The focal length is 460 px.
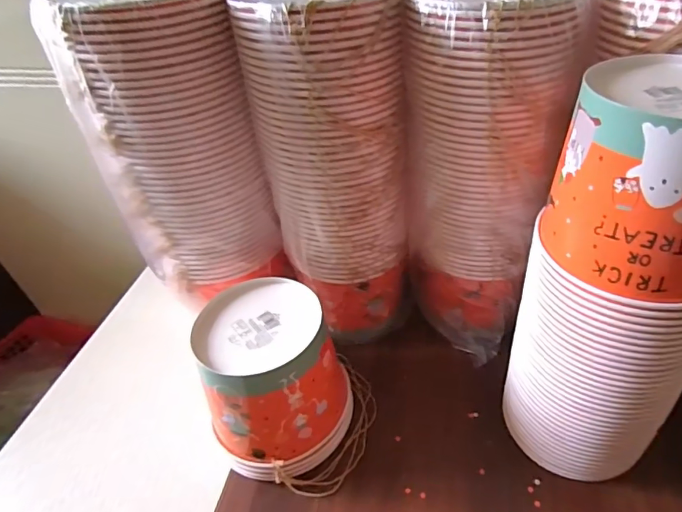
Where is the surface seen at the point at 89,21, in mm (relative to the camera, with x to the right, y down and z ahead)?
(-212, -202, 414)

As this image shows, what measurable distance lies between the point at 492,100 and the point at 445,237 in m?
0.161

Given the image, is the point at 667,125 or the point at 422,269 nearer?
the point at 667,125

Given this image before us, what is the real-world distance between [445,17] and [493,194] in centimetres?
17.2

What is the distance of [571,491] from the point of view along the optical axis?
18.47 inches

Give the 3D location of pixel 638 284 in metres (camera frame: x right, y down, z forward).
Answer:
(0.214, 0.020, 0.306)

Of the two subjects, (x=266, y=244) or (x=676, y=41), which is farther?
(x=266, y=244)

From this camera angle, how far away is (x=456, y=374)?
1.910 feet

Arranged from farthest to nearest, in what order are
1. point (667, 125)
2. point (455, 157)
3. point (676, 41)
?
point (455, 157) > point (676, 41) > point (667, 125)

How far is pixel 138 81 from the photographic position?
442mm

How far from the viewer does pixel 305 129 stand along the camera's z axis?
17.31 inches

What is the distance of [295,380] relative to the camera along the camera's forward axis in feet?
1.513

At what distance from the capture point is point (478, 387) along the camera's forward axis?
566 millimetres

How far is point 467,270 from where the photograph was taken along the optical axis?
52.1 cm

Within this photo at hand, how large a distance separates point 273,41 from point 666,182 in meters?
0.327

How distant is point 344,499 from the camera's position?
503mm

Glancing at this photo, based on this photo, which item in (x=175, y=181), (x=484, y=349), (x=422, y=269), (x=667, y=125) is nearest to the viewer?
(x=667, y=125)

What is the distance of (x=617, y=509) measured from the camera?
450mm

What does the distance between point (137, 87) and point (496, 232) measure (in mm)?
383

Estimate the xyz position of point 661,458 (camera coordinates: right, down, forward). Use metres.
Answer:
(0.350, 0.220, 0.468)

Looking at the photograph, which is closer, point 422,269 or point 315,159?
point 315,159

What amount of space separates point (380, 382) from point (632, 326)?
33.1cm

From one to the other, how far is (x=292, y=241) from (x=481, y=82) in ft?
0.937
